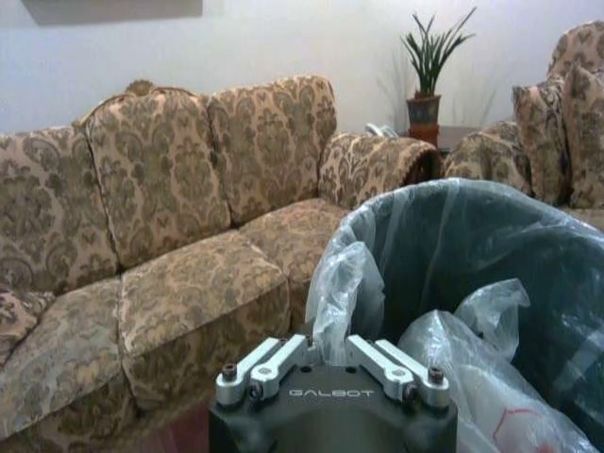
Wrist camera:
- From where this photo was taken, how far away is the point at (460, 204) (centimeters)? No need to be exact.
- 27 cm.
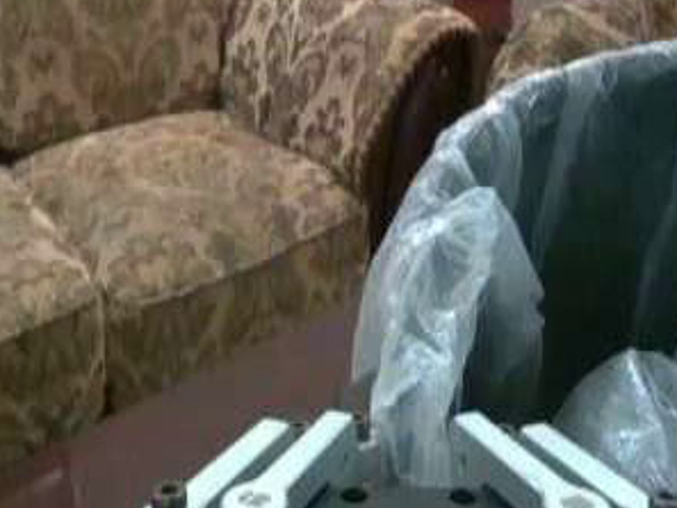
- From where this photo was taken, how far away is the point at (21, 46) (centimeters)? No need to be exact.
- 161 cm.
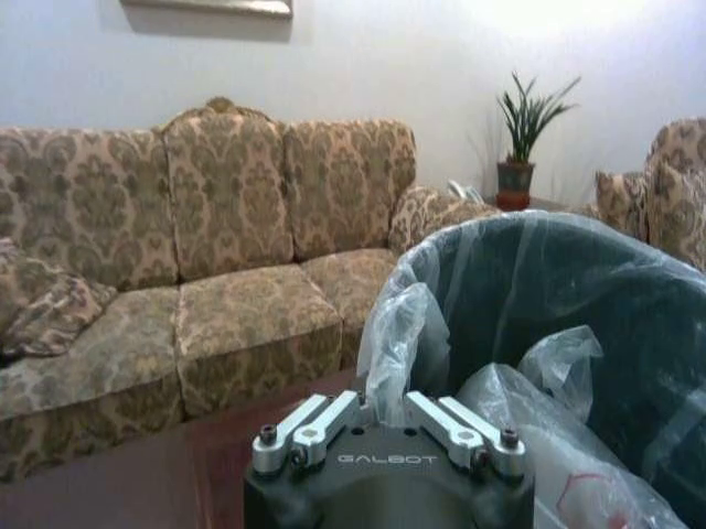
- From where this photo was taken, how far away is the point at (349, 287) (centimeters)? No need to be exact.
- 155 cm.
